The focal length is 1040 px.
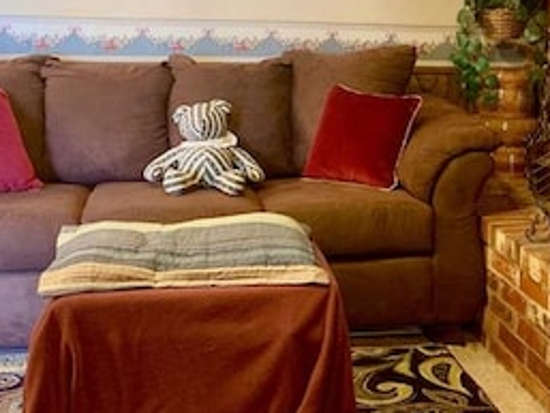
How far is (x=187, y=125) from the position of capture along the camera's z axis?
13.3 feet

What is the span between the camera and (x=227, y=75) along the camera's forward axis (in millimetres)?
4209

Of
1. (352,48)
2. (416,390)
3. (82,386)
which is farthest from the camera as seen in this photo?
(352,48)

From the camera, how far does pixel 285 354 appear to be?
8.99ft

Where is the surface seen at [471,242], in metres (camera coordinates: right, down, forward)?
(0.70, 0.13, 3.68)

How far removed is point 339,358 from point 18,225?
4.26ft

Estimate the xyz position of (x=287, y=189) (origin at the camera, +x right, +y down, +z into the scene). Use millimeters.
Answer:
(50, -65, 3897)

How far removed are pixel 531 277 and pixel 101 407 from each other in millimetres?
1339

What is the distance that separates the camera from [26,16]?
4488mm

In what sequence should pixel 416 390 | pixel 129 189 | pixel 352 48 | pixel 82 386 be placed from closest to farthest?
1. pixel 82 386
2. pixel 416 390
3. pixel 129 189
4. pixel 352 48

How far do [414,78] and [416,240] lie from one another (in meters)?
1.24

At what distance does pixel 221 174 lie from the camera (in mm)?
3879

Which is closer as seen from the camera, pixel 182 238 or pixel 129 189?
pixel 182 238

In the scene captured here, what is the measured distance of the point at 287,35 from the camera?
4635 mm

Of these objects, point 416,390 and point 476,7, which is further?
point 476,7

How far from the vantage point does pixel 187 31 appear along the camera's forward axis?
458 cm

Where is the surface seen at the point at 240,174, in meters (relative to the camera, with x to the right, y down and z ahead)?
(-0.12, -0.12, 3.93)

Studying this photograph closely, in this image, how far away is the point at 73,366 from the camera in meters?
2.71

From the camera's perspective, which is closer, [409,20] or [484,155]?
[484,155]

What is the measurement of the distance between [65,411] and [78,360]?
0.14 metres

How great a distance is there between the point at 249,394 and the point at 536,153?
1.88 meters

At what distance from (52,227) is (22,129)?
720 mm

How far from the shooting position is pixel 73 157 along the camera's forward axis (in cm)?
409
